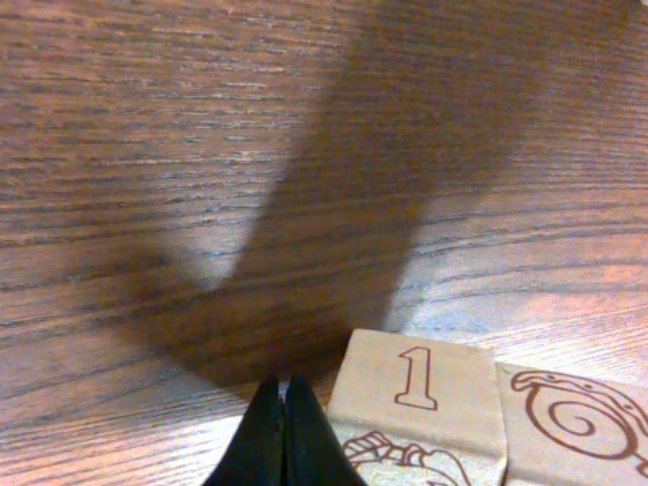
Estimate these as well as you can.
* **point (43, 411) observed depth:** 0.074 metres
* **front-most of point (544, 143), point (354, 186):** point (354, 186)
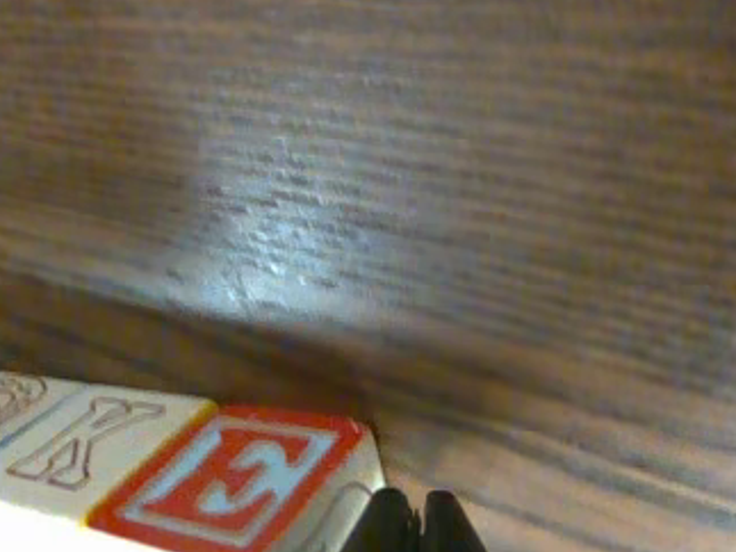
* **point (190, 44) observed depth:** 0.096 metres
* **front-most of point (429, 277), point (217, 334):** point (429, 277)
